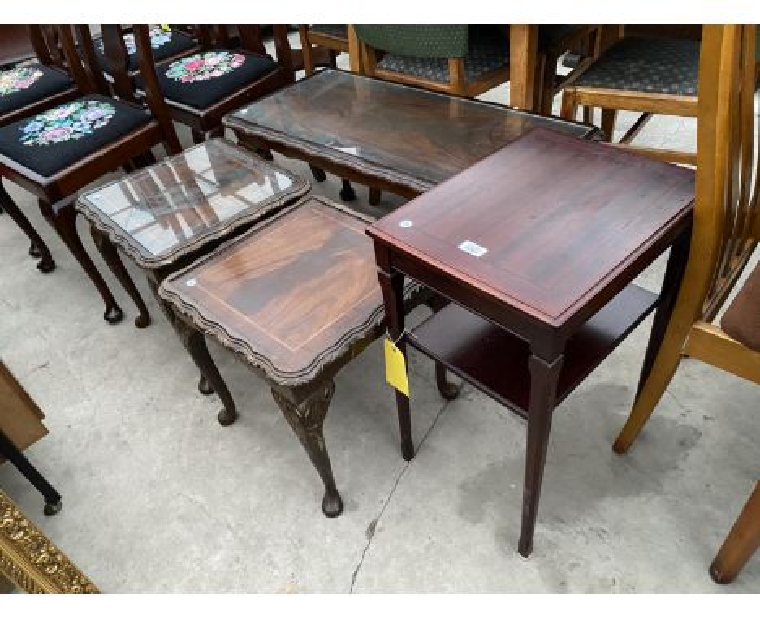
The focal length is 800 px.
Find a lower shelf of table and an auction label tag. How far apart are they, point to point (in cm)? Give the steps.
Lower shelf of table: pixel (512, 353), depth ≈ 133.7 cm
Auction label tag: pixel (395, 369), depth ≈ 136.6 cm
Difference in the image plane ≈ 19.7 cm
Depth difference = 136.6 − 133.7 = 2.9 cm
Straight-line distance = √(difference in the image plane² + depth difference²) = √(19.7² + 2.9²) = 19.9 cm
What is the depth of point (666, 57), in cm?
189.0
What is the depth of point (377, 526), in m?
1.538
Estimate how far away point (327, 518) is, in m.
1.562
